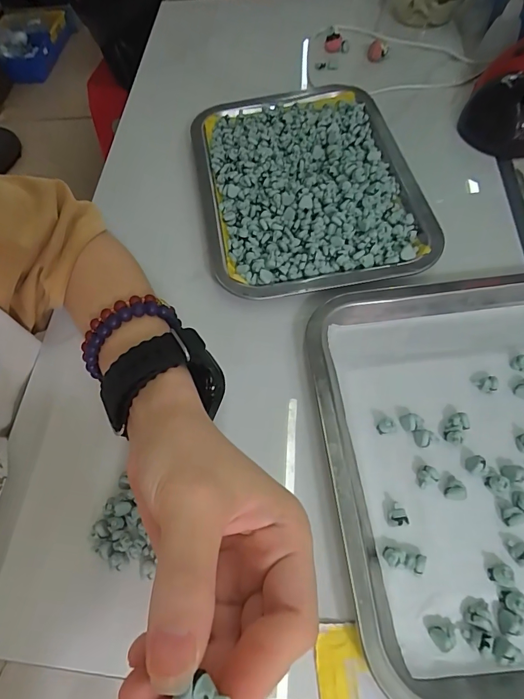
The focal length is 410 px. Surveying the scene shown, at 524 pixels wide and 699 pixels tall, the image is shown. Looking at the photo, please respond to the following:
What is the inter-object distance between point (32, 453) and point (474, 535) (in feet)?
0.987

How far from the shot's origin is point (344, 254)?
0.344 meters

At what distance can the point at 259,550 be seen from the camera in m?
0.149

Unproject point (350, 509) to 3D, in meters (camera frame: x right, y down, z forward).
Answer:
(0.053, 0.097, 0.248)

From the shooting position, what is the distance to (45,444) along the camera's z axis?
0.287m

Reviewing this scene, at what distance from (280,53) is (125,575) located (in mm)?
873

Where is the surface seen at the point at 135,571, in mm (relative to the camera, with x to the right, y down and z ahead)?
(-80, 140, 247)

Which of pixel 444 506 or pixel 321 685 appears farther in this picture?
pixel 444 506

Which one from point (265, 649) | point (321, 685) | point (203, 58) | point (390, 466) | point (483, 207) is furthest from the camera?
point (203, 58)

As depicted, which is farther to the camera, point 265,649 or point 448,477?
point 448,477

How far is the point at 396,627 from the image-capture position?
232 millimetres

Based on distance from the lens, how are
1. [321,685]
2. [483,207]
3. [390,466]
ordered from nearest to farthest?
[321,685]
[390,466]
[483,207]

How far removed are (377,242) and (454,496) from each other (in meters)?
0.204

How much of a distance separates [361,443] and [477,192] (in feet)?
1.508

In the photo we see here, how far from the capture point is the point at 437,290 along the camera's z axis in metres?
0.329

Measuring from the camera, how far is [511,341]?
0.326 metres

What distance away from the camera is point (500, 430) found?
0.290 m

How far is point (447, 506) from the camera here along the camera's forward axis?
0.265 m

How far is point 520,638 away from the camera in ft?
0.750

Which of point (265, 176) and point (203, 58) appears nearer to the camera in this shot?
point (265, 176)

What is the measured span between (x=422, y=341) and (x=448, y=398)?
0.048 meters

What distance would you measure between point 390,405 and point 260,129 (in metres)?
0.312

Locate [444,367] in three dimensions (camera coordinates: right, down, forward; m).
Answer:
(0.135, 0.014, 0.315)
